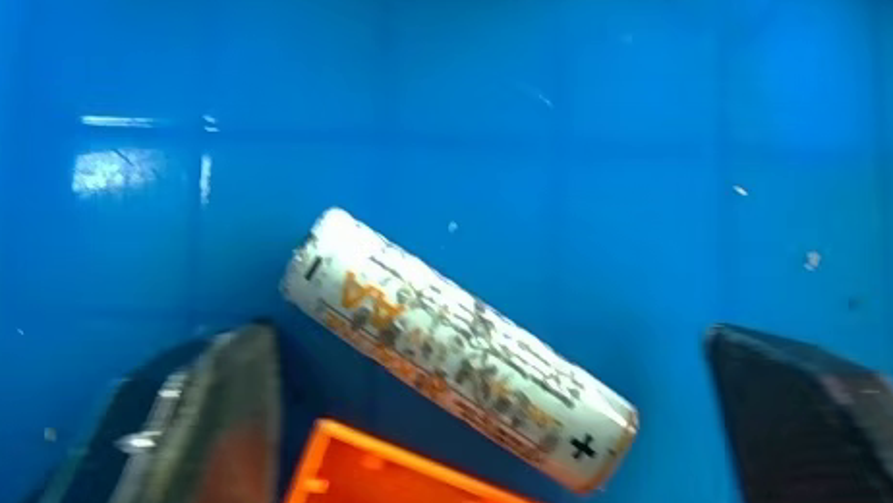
For the silvery-grey battery, the width is 1.3cm.
Measured end to end, the silvery-grey battery is approximately 4.6cm.
Looking through the camera, the silvery-grey battery is about 9.2cm away.
